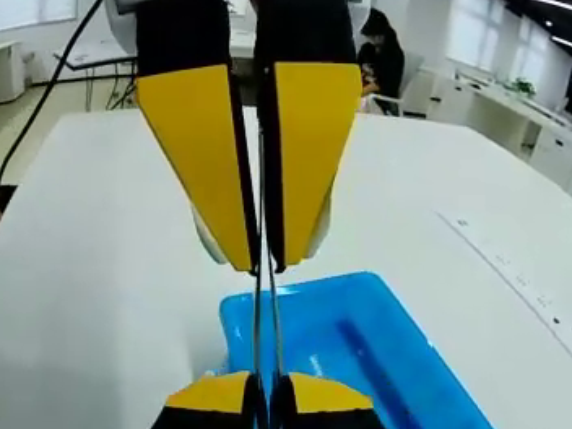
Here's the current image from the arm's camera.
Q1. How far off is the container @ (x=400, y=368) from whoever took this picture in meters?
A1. 0.22

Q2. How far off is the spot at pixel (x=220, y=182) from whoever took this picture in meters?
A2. 0.07

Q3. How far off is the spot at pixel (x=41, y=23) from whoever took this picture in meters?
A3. 2.97

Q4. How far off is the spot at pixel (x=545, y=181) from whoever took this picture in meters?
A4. 0.74

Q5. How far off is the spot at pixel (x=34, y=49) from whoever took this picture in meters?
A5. 3.10

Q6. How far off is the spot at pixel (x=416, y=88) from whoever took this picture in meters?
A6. 3.81

